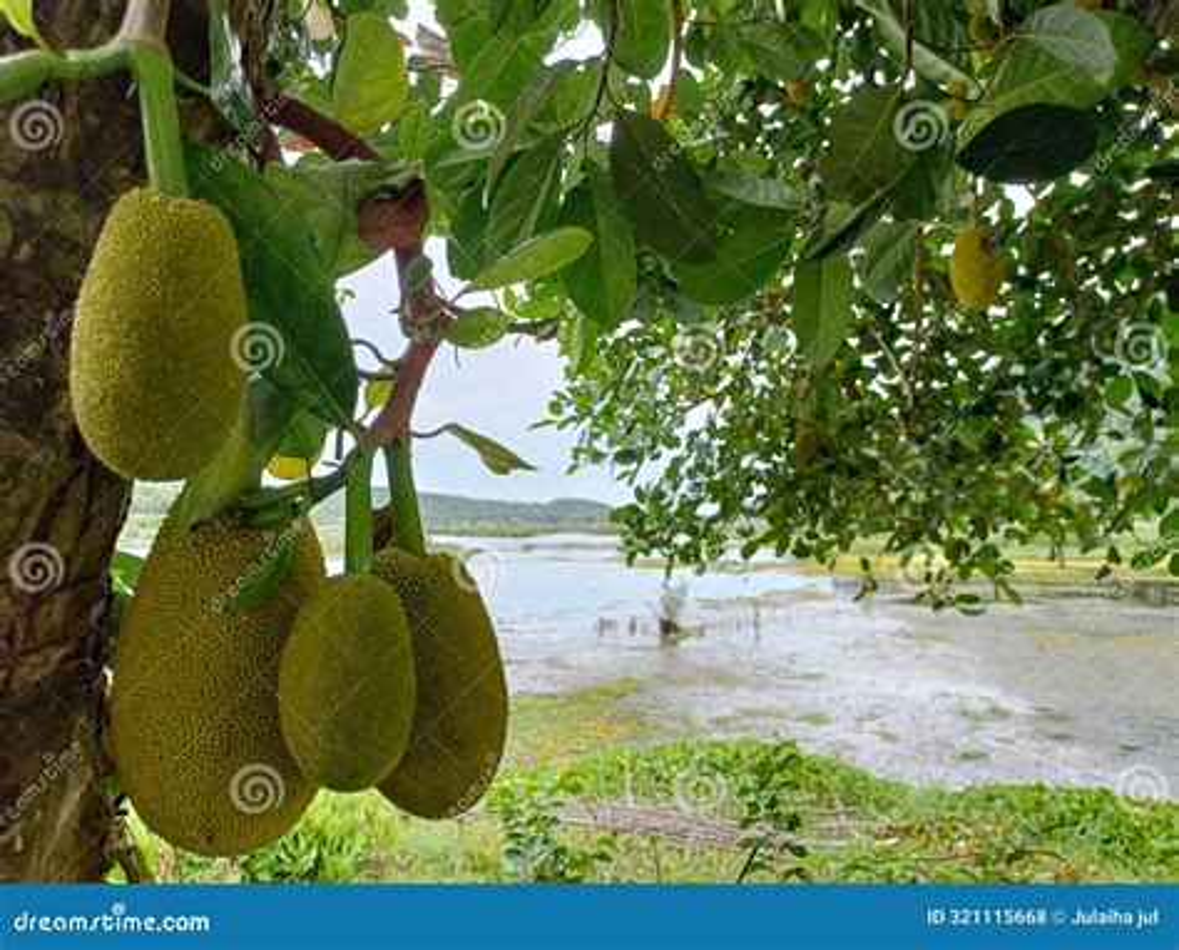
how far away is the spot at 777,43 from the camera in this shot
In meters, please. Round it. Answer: 2.3
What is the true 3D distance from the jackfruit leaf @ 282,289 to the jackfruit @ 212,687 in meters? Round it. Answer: 0.4
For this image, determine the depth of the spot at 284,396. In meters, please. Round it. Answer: 1.6
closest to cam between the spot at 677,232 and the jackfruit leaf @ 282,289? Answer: jackfruit leaf @ 282,289
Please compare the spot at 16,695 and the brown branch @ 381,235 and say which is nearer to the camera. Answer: spot at 16,695
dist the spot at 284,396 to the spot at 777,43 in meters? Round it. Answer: 1.1
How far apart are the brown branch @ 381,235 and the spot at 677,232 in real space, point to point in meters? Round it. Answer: 0.3
